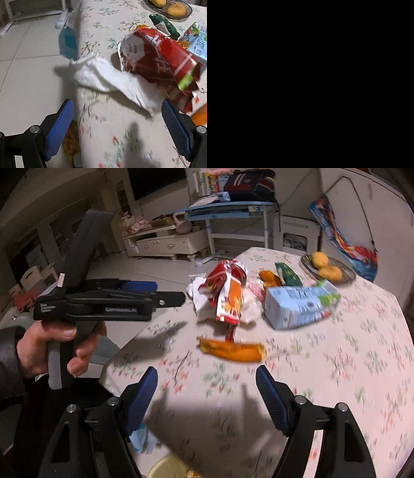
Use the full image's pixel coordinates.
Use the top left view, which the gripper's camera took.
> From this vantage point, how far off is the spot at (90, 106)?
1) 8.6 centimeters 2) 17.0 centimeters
2
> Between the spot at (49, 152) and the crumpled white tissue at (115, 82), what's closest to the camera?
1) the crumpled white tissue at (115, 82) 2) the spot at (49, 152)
2
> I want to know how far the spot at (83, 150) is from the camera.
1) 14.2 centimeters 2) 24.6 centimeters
1
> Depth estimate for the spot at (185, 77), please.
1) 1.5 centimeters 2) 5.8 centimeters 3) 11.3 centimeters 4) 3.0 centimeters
3
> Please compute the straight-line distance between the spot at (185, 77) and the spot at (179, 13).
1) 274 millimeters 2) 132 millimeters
1
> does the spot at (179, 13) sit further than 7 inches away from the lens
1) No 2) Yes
2
